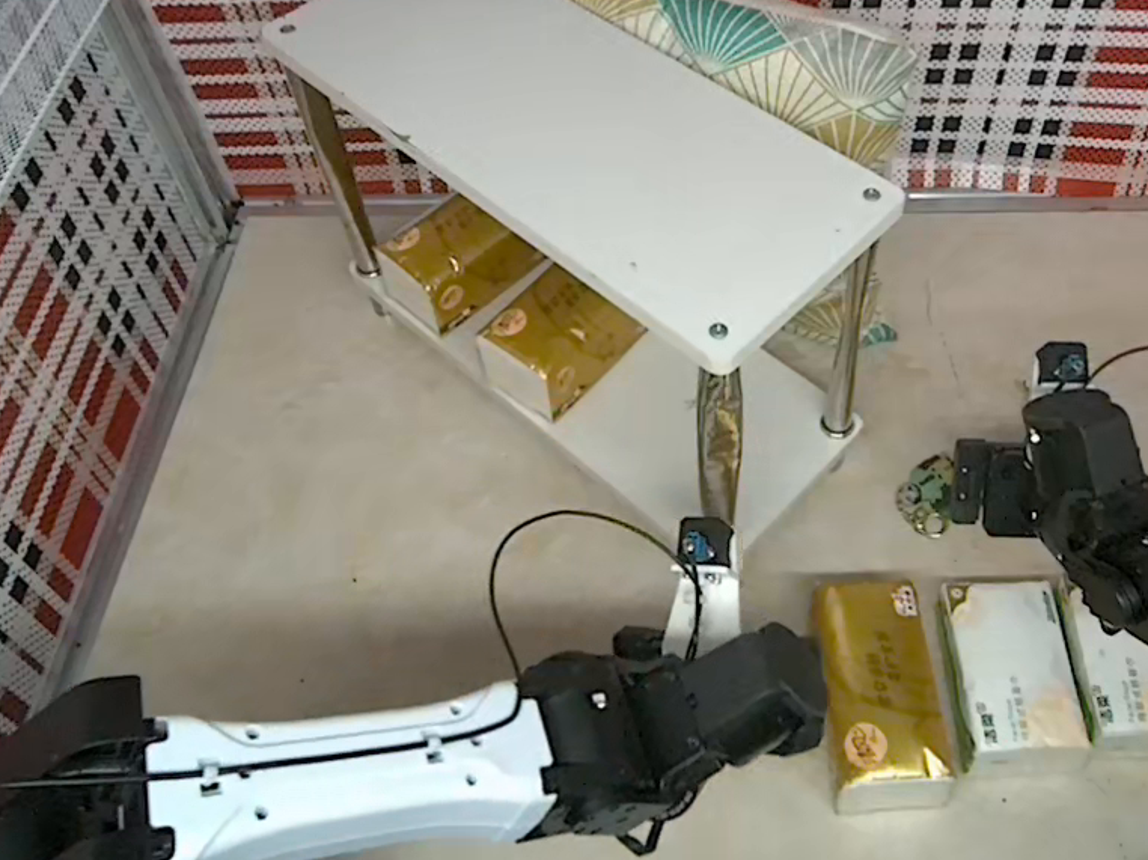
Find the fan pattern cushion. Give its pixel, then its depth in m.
(853, 95), 0.811 m
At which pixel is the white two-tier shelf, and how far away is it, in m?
(644, 270), 0.719 m
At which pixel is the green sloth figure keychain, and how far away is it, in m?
(927, 499), 0.986 m
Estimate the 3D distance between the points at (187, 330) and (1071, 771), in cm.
96.7
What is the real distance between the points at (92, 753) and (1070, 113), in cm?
108.7
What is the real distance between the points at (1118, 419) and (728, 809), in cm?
42.2
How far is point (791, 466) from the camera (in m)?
0.949
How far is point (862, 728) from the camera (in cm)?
79.9
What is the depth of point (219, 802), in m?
0.444
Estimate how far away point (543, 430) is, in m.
0.973
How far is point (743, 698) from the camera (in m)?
0.572
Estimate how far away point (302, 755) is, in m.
0.465
